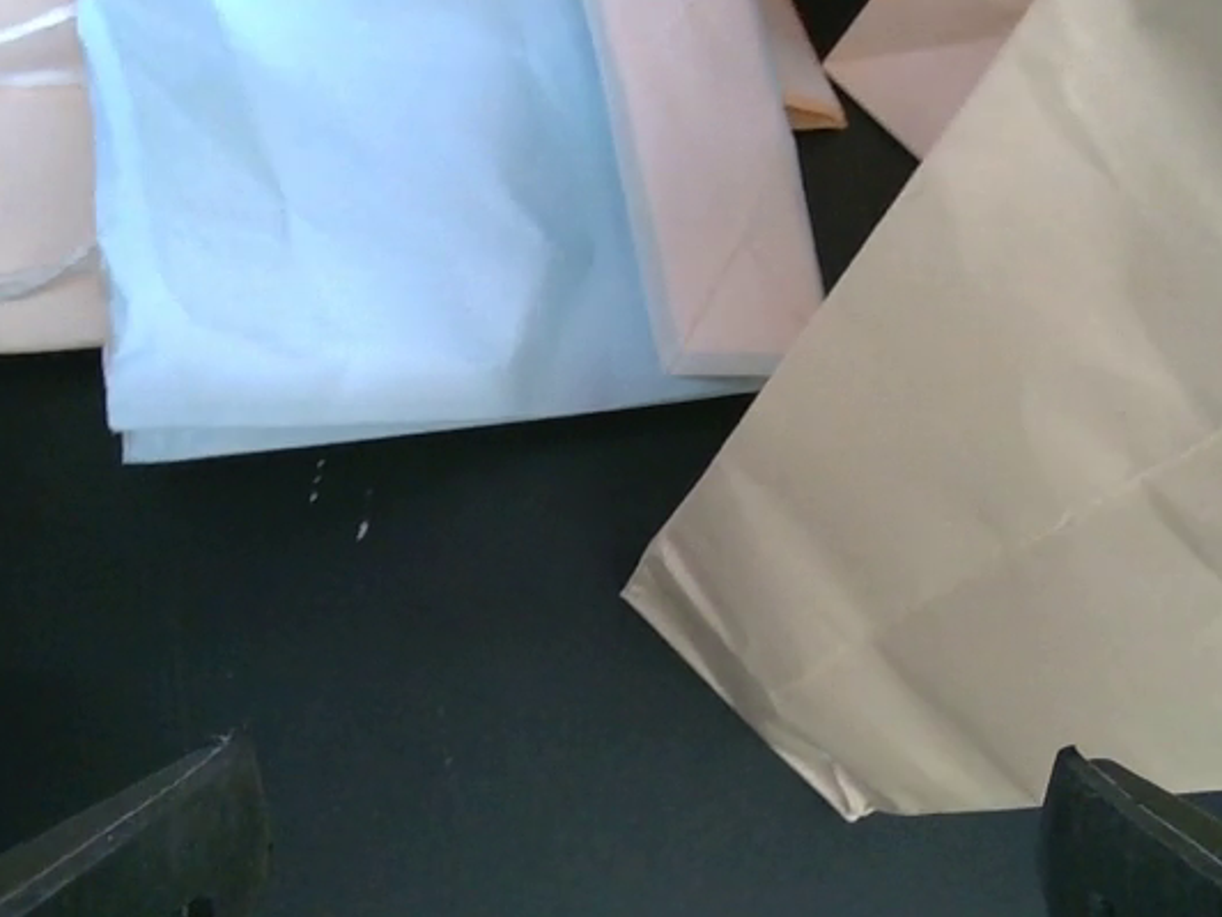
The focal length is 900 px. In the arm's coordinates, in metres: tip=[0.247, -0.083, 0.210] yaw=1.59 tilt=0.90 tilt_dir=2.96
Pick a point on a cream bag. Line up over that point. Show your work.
Cream bag: pixel (1048, 497)
Spot straight below the gripper: (498, 864)
Gap right in the image ≈ 0.072 m
Gap up in the image ≈ 0.052 m
Image right, in the arm's axes = (cos(yaw), sin(yaw)) = (cos(1.59), sin(1.59)) = (-0.019, 1.000)
Image up, in the arm's axes = (-sin(yaw), cos(yaw)) = (-1.000, -0.019)
Move = gap right · image right + gap up · image up = 0.072 · (-0.019, 1.000) + 0.052 · (-1.000, -0.019) = (-0.053, 0.071) m
New position = tip + move = (0.247, -0.083) + (-0.053, 0.071) = (0.194, -0.012) m
Distance to move = √((-0.053)² + 0.071²) = 0.089 m
Lined up before moving (within 0.02 m)? 0.089 ≥ 0.02, so no
